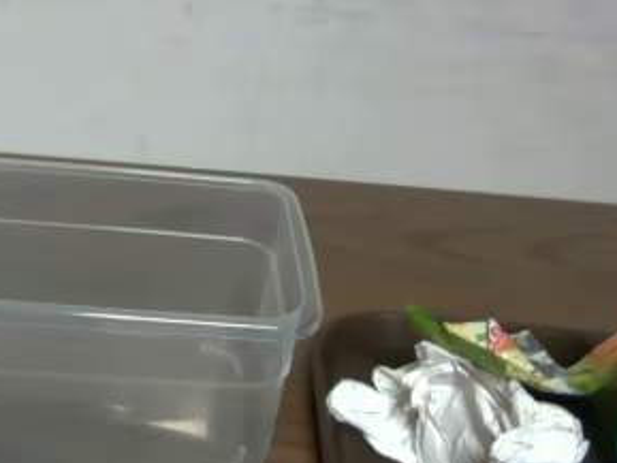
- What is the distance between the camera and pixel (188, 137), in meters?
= 0.598
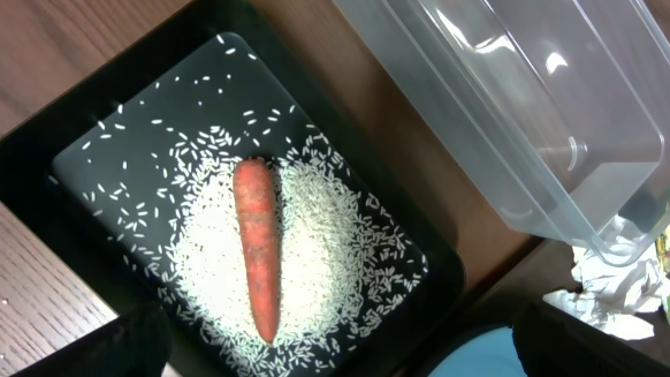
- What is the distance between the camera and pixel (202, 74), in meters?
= 0.271
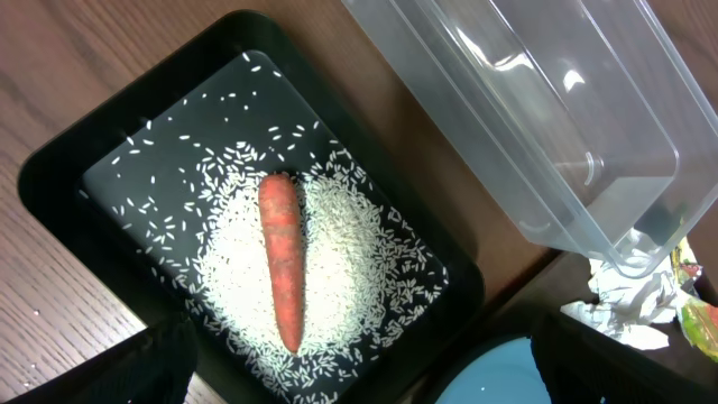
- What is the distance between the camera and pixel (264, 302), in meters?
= 0.273
